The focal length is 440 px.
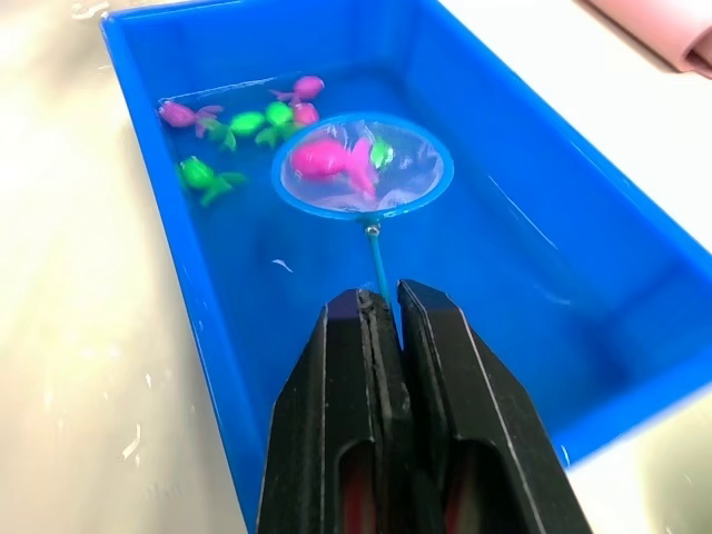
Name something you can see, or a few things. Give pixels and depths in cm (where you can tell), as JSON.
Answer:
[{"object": "pink fish", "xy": [333, 160], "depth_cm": 19.4}, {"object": "net", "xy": [361, 165]}]

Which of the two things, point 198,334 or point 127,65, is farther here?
point 127,65

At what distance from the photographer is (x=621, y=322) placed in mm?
212

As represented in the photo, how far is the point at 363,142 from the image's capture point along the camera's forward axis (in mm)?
199

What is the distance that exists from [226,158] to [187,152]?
0.081 ft

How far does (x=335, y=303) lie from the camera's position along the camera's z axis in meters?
0.081

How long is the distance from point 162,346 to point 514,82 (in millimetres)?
236

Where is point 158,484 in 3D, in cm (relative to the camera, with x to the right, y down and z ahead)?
(-8.7, 9.8, 19.2)

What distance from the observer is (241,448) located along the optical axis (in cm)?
12.4

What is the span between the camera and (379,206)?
182 mm

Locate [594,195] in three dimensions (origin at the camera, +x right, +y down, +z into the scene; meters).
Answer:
(0.116, -0.032, 0.211)

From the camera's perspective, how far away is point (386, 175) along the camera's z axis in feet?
0.628

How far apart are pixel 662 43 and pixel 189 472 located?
0.521 metres

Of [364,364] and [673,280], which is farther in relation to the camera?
[673,280]

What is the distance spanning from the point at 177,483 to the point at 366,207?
0.147 m

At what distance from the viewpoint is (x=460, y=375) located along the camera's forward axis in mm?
63

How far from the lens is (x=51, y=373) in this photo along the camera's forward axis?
218 mm

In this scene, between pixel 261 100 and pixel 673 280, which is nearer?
pixel 673 280
